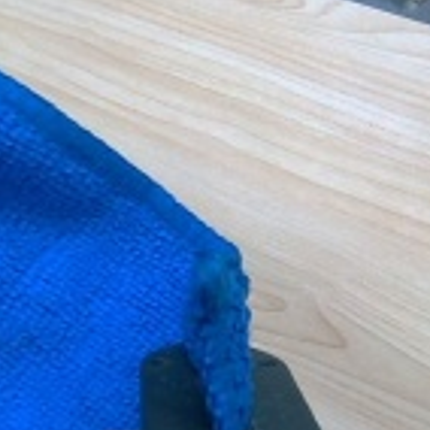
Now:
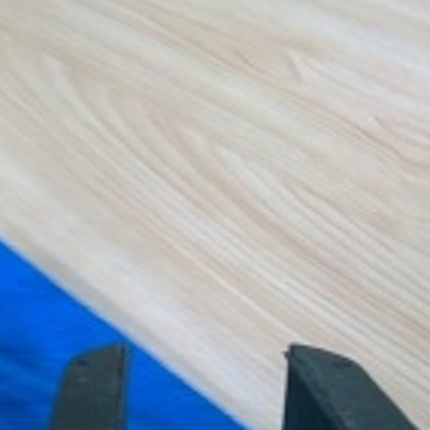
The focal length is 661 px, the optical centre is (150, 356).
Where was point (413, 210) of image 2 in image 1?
hidden
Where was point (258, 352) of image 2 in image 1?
out of view
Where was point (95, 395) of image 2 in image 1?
on the gripper
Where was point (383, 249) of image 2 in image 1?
hidden
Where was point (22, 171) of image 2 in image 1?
out of view
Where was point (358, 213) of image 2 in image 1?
hidden
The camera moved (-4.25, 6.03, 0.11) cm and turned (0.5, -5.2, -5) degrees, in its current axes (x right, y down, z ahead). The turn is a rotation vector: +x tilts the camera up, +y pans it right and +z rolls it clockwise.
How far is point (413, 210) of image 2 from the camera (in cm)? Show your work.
In image 1: hidden, so can't triangulate
Estimated depth: about 21.8 cm
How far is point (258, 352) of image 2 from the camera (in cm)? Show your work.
In image 1: out of view, so can't triangulate
Estimated depth: about 19.4 cm
